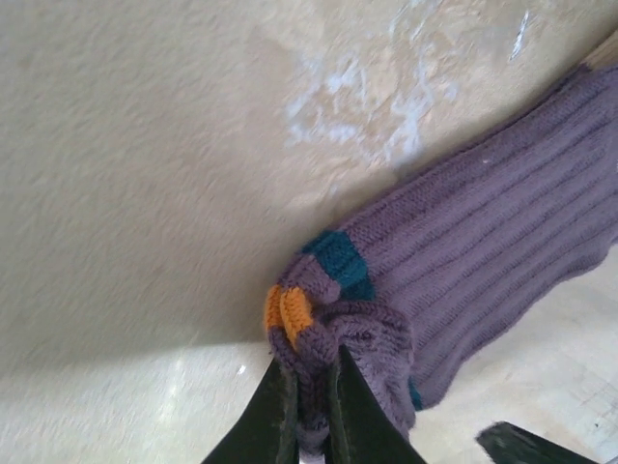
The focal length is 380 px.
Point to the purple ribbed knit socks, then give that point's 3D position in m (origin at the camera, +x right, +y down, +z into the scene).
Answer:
(483, 233), at (0.055, 0.001, 0.116)

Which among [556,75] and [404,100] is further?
[556,75]

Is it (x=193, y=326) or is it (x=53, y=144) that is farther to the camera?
(x=193, y=326)

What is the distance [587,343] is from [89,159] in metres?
0.292

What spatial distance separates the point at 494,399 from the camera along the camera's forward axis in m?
0.202

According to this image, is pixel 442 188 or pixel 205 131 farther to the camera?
pixel 442 188

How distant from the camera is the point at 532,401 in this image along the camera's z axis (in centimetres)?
23.3

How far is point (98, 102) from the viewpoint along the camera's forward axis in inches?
2.43

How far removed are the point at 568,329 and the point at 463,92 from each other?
7.09 inches

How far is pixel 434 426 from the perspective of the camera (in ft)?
0.589

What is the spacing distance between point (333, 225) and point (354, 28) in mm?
44

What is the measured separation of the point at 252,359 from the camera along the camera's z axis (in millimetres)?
103

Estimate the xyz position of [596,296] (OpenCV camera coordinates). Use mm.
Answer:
(164, 38, 210)

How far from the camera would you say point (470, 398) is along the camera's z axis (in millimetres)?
186

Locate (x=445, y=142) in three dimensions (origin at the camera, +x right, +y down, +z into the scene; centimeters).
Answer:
(3.9, -2.4, 10.3)

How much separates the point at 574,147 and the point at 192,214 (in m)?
0.122

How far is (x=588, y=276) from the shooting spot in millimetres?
192

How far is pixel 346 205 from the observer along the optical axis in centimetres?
9.6
